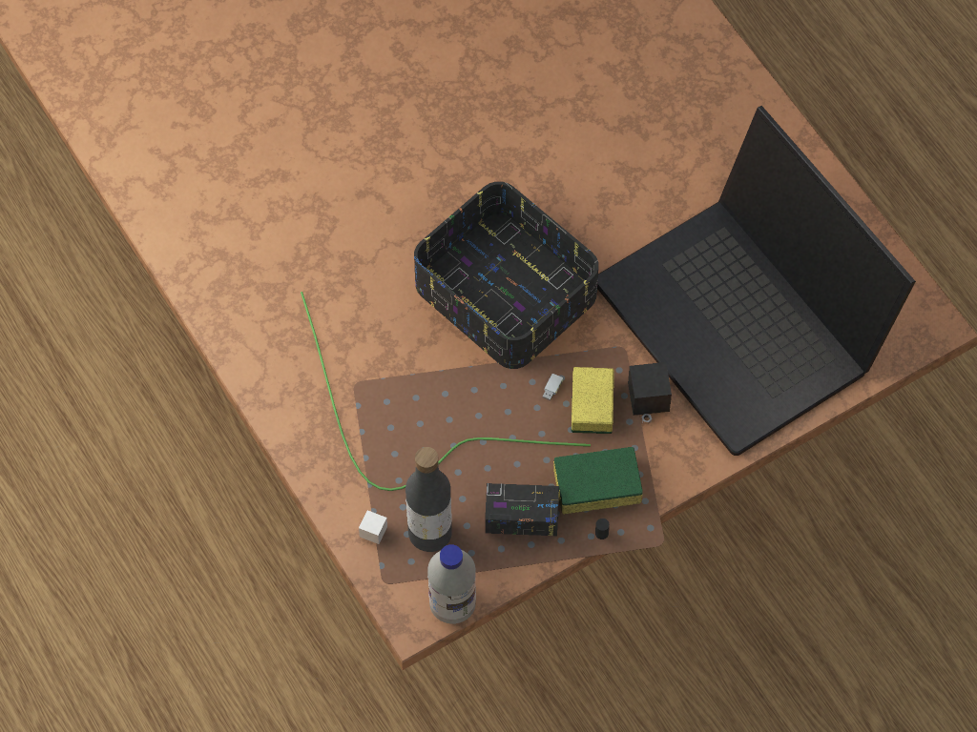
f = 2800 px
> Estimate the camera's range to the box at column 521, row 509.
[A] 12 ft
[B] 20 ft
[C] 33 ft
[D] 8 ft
A
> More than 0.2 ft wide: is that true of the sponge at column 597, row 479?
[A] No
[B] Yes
B
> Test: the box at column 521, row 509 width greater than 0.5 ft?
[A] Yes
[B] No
B
